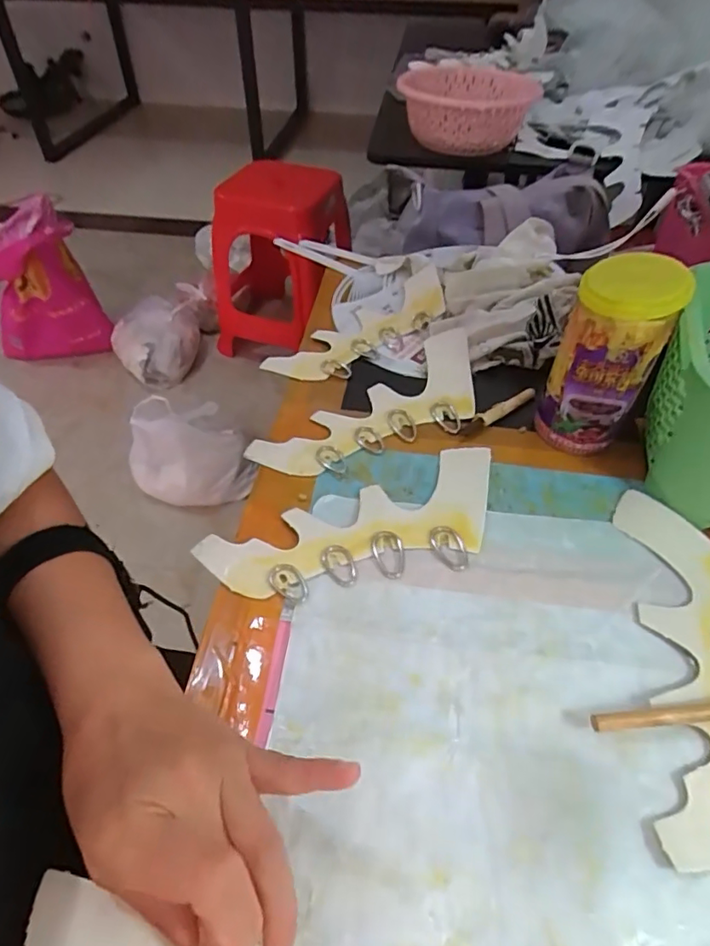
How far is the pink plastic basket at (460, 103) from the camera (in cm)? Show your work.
Edges: (397, 81), (542, 96)
True size ≈ 23.9 cm
Apparent size = √((542 - 397)² + (96 - 81)²) = 146 px
Focal length ≈ 540 px
Depth = focal length × true size / apparent size = 540 × 23.9 / 146 = 88.4 cm
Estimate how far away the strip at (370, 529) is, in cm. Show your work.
Edges: (195, 558), (490, 451)
True size ≈ 21.6 cm
Apparent size = √((490 - 195)² + (558 - 451)²) = 314 px
Depth = focal length × true size / apparent size = 540 × 21.6 / 314 = 37.1 cm
